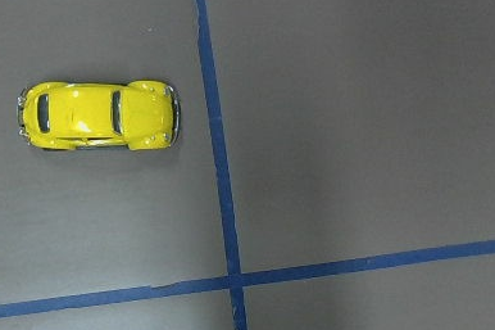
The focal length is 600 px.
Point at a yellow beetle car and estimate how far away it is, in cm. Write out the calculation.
Position in the image: (60, 116)
Edges: (17, 114), (178, 114)
Span in pixels = 178 - 17 = 161 px
Actual span: about 10.7 cm
Depth = focal length * actual span / span in pixels = 600 * 10.7 / 161 = 39.9 cm
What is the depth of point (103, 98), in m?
0.39
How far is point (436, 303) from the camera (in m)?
0.43
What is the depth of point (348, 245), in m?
0.42
